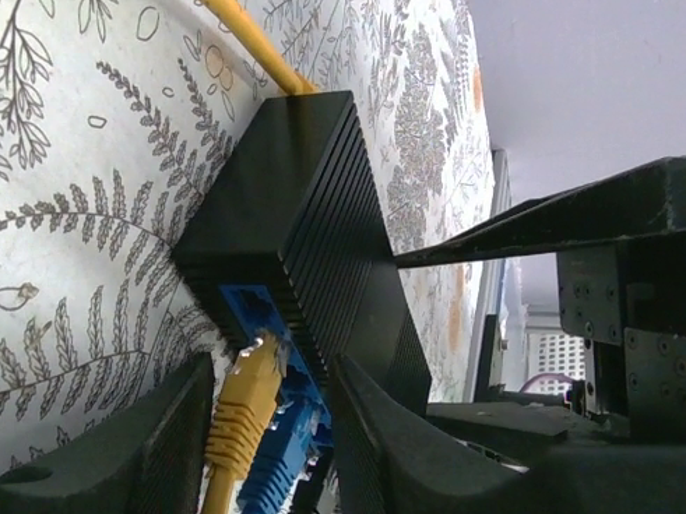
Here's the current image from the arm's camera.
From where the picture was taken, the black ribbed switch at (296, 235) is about 13.8 cm away.
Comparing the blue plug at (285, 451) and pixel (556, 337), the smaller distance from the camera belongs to the blue plug at (285, 451).
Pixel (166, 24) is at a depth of 13.8 cm.
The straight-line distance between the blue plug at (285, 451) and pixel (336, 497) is 4.4 cm.
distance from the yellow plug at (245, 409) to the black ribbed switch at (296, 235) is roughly 4.3 cm
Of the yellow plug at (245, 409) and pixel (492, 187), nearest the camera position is the yellow plug at (245, 409).
